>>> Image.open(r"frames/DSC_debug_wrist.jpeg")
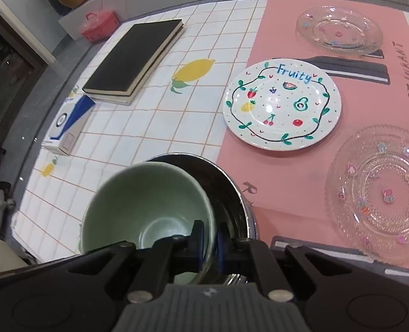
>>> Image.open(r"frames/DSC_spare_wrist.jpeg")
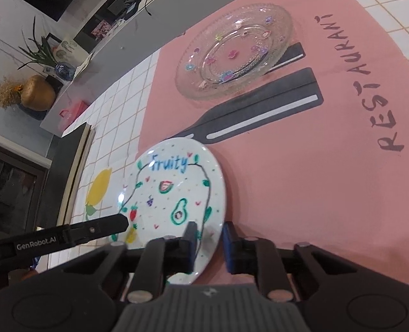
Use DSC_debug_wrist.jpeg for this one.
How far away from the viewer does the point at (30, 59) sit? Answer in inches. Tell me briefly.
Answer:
Approximately 67.3 in.
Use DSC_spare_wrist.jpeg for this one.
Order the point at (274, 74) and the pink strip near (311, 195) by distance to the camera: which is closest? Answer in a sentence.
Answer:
The pink strip near (311, 195) is in front.
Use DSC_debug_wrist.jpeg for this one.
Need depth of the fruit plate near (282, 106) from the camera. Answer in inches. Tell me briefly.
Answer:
Roughly 10.7 in from the viewpoint.
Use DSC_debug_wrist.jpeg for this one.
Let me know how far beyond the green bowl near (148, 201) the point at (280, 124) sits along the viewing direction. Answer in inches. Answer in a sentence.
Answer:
The point at (280, 124) is 3.6 in farther back.
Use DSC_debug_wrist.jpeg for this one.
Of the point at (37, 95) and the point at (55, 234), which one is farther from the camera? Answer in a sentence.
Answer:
The point at (37, 95) sits farther back.
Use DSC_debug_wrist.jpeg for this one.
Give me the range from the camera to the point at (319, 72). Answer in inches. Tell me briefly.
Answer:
10.5 in, roughly.
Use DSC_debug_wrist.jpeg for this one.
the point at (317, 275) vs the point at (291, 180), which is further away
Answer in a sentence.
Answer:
The point at (291, 180) is more distant.
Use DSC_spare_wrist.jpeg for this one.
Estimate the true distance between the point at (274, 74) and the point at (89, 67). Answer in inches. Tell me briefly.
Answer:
Straight line: 63.0 in.
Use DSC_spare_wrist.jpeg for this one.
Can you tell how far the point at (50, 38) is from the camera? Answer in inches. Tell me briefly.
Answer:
Somewhere near 53.3 in.
